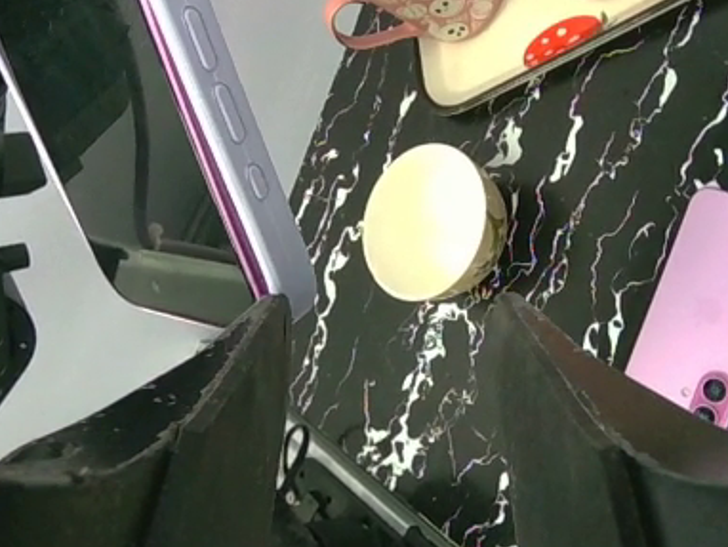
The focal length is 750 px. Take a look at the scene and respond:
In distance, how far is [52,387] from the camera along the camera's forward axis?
2.426 ft

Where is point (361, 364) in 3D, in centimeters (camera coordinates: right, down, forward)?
(-0.2, 7.8, 65.7)

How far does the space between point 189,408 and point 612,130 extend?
1.585 feet

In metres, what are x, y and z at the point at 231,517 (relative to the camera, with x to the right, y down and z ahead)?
(-0.017, 0.031, 0.100)

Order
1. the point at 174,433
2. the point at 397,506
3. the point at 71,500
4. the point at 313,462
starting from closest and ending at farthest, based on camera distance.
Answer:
the point at 71,500
the point at 174,433
the point at 397,506
the point at 313,462

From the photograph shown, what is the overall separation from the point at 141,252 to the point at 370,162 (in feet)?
1.716

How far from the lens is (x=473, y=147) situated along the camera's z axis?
604 millimetres

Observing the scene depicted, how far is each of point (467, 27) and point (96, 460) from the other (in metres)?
0.578

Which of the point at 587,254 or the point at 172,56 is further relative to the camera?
the point at 587,254

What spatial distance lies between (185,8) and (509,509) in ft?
1.589

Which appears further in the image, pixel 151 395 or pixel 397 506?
pixel 397 506

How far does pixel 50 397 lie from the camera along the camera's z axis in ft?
2.433

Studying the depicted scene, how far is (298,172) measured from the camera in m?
0.767

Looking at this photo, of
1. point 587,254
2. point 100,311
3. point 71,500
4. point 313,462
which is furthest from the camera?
point 100,311

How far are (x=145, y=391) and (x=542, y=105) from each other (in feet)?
1.683

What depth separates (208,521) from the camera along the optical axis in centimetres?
8.9

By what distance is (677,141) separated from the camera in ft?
1.582

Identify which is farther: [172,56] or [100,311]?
[100,311]

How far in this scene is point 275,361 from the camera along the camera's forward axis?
131 mm

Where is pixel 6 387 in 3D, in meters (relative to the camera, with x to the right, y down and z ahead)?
(-0.140, 0.044, 0.303)

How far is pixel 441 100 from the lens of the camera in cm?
61.6

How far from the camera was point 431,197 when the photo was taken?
22.38 inches

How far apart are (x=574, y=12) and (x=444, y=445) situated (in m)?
0.345
